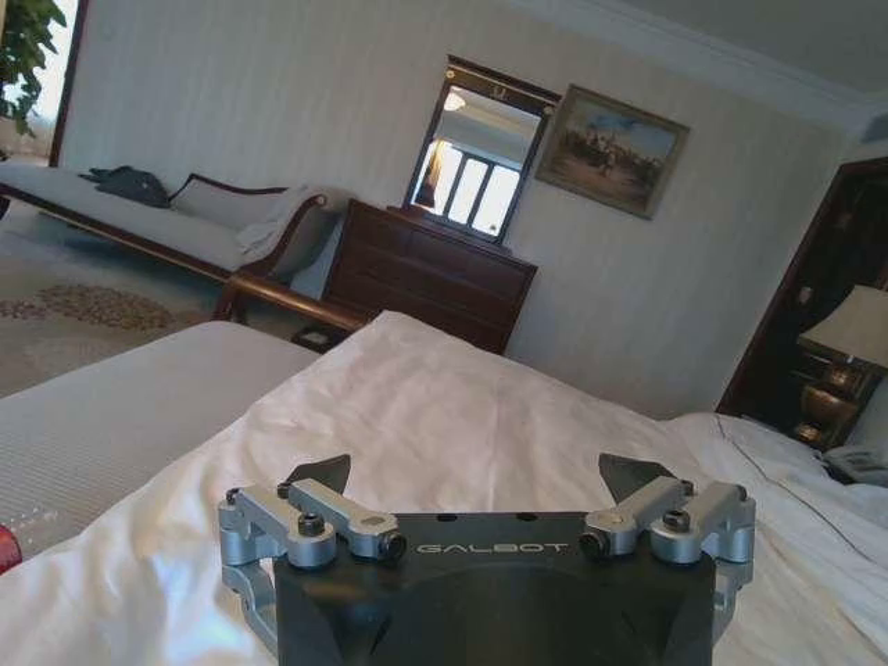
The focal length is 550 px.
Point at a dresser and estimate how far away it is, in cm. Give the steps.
Location: (403, 262)
Edge pixels: (338, 248), (522, 304)
Span in the image = √((522 - 338)² + (304 - 248)²) = 192 px
Actual span ≈ 113.4 cm
Distance from the camera = focal length × actual span / span in the image = 550 × 113.4 / 192 = 324.8 cm
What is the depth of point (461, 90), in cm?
340.1
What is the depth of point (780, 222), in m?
3.465
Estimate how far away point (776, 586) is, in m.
0.887
